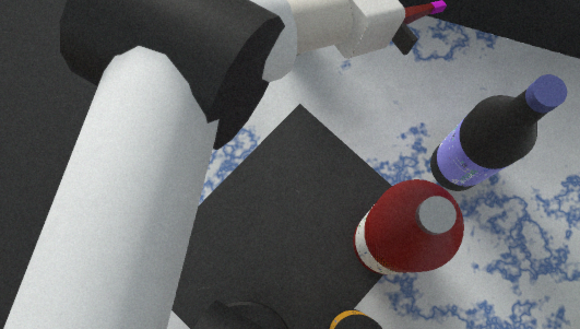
What's the camera's distance to the bottle @ <410, 230> (cm)?
About 44.2cm.

In this image, is the spot at pixel <401, 198> over 80cm away from the camera? Reply YES or NO.
NO.

camera to the spot at pixel <246, 305> distance pls
In cm, please.
About 67.1cm.

how much further is the spot at pixel <453, 189> than the spot at pixel <544, 112> from the cam
In cm, please.
About 26.8cm.

depth from camera for the spot at pixel <395, 138>
In cm, please.
About 74.8cm.

Say the depth of the spot at pixel <58, 312>. In cm, please.
About 23.9cm.

Estimate depth: the spot at pixel <472, 181>. In cm, please.
About 65.8cm.

